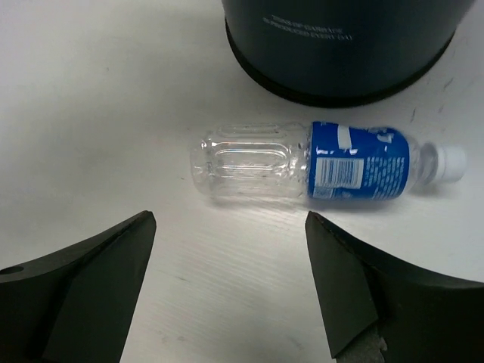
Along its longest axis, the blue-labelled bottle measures 23.3 cm.
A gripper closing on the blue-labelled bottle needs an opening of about 5.9 cm.
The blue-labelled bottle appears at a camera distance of 21.5 cm.
